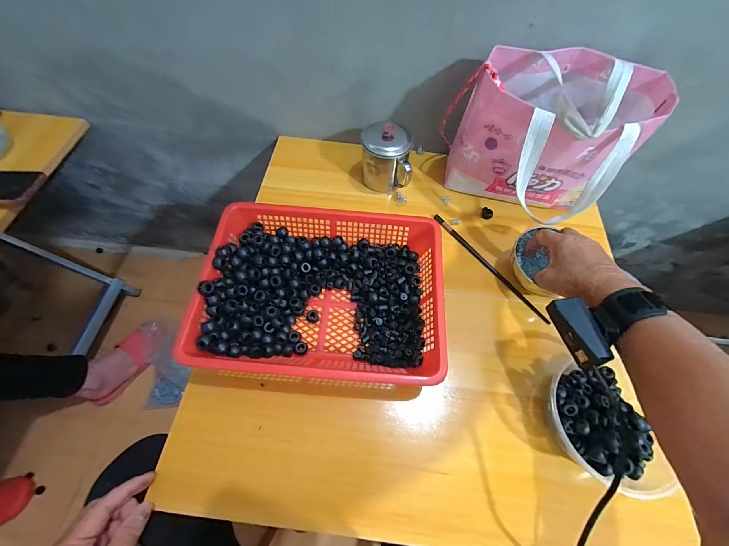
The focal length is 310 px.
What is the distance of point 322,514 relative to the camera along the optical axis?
0.32 m

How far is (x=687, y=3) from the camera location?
0.38 metres

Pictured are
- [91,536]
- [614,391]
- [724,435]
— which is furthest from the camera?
[614,391]

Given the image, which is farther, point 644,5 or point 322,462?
point 644,5

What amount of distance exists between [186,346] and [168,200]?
2.217 feet

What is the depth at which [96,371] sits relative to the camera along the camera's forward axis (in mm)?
746

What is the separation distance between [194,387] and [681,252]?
1.11m

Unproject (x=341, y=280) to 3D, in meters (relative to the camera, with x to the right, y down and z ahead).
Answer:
(-0.034, 0.011, 0.453)

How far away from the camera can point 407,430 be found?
37.2cm

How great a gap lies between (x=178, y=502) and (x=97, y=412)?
0.68 metres

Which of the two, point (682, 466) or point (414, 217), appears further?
point (414, 217)

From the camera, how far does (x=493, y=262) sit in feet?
1.60

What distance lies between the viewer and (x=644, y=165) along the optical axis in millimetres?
559

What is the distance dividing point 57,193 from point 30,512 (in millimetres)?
769

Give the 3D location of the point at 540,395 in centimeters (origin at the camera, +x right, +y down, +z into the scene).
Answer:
(22.5, 15.7, 39.5)

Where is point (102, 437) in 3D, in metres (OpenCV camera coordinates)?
(-0.674, 0.424, 0.795)

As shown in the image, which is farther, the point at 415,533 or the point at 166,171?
the point at 166,171

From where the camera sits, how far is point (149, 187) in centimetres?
82.3

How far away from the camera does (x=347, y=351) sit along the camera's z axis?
41.6cm

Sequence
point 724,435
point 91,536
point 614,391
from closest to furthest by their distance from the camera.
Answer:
point 724,435 < point 91,536 < point 614,391

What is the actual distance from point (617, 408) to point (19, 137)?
1.06 metres

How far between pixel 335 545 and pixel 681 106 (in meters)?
1.05

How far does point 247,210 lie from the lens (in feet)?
1.43
